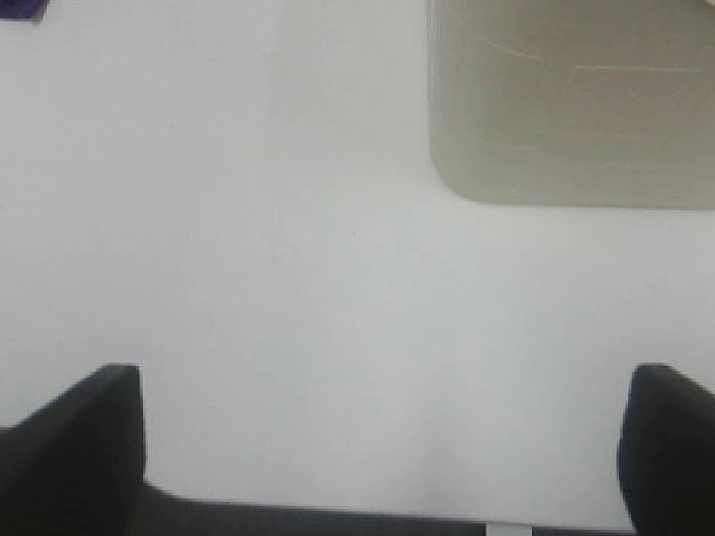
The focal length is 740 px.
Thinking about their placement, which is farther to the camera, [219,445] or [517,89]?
[219,445]

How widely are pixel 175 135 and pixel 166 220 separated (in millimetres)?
52

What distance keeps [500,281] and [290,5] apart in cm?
21.2

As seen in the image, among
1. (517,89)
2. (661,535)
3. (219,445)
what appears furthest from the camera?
(219,445)

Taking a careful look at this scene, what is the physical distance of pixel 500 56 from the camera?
274 millimetres

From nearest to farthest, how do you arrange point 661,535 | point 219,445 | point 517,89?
1. point 661,535
2. point 517,89
3. point 219,445

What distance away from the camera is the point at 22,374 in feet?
1.16

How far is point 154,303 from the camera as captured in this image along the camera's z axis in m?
0.37

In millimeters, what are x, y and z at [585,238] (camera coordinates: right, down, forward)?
(122, -16, 390)

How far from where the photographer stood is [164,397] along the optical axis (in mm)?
352

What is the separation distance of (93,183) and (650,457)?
34.3 cm

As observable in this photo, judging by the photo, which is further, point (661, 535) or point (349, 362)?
point (349, 362)

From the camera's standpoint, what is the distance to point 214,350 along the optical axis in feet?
1.18

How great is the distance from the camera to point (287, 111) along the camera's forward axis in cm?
41.4

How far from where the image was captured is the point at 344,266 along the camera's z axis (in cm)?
37.9

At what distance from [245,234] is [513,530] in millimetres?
191

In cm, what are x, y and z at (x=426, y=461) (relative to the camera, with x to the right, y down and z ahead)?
(3.2, 8.8, 34.4)

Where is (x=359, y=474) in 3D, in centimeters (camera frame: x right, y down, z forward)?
(0.1, 9.3, 34.1)

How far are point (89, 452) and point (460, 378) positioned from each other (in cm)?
27.3

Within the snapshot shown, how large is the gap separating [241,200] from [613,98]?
195 mm

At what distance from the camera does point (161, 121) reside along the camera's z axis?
409 mm

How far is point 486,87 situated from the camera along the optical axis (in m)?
0.29
